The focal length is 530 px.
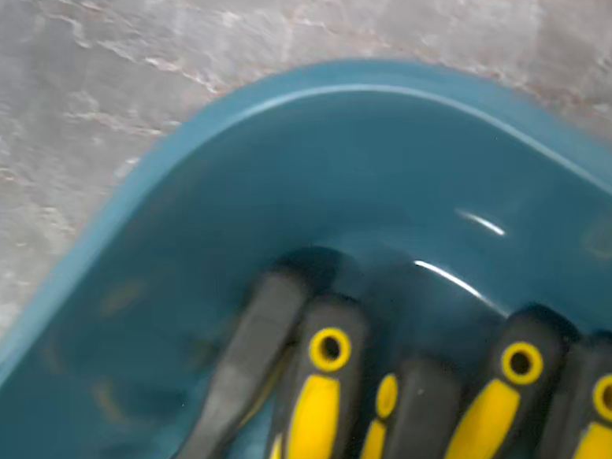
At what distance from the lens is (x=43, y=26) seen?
0.20m

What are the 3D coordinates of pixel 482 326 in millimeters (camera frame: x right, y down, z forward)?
(44, 23, 128)

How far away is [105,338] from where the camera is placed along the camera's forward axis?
108 mm

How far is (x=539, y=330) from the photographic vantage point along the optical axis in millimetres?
115

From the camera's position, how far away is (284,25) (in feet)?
0.56

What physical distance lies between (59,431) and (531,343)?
0.10 metres

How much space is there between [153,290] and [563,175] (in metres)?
0.08

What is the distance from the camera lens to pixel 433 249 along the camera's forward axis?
13.2cm

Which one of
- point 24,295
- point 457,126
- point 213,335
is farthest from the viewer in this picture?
point 24,295

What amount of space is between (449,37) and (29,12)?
15.1 centimetres

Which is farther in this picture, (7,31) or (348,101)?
(7,31)

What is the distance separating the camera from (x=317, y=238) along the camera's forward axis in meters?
0.13

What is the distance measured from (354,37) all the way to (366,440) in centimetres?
11.0

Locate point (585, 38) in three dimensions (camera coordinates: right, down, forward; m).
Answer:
(0.077, -0.048, 0.144)

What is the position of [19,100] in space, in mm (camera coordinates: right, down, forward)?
(-100, -41, 195)

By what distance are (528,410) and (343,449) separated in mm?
42

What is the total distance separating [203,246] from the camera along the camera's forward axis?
113 mm

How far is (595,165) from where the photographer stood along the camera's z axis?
0.07 m

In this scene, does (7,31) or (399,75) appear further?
(7,31)

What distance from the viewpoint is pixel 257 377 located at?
128 millimetres

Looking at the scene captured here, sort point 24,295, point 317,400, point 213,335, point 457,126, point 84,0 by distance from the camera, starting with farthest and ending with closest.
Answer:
point 84,0 > point 24,295 > point 213,335 > point 317,400 > point 457,126

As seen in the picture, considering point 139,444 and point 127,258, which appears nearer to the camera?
point 127,258

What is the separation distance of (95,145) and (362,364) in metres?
0.12
